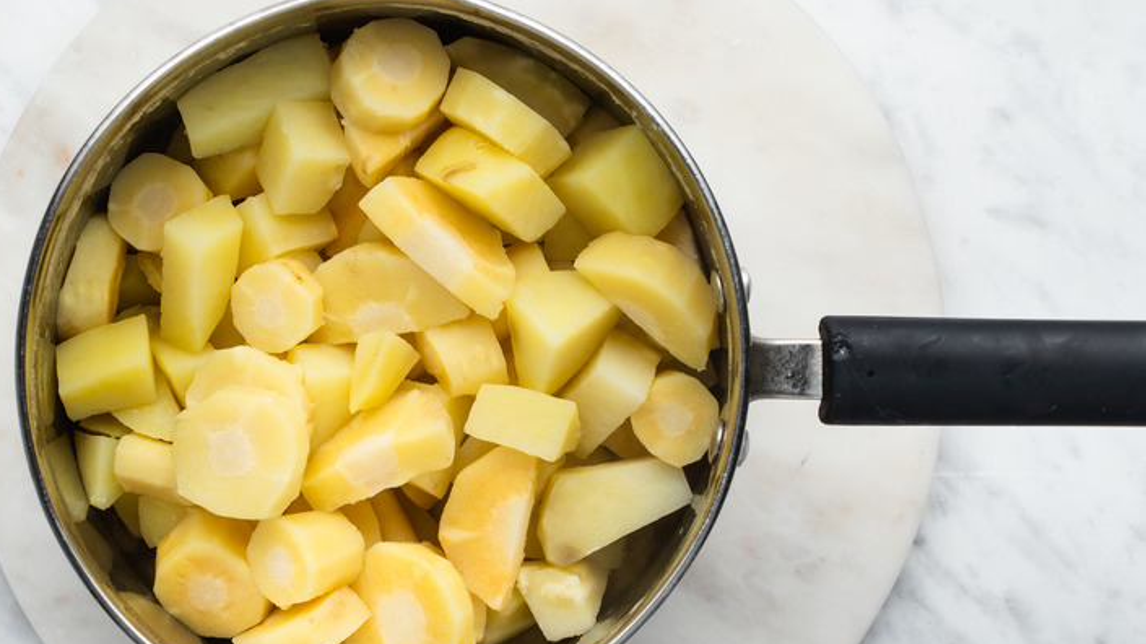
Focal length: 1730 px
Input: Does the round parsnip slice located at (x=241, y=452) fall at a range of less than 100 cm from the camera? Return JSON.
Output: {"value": true}
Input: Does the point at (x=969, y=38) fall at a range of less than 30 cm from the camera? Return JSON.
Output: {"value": false}
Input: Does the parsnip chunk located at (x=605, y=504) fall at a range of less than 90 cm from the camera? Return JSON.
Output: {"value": true}
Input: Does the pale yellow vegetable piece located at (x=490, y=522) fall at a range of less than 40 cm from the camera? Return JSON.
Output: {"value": false}
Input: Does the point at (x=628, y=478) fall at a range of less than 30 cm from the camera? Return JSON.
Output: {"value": false}
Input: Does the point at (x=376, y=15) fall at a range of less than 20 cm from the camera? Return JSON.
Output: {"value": false}
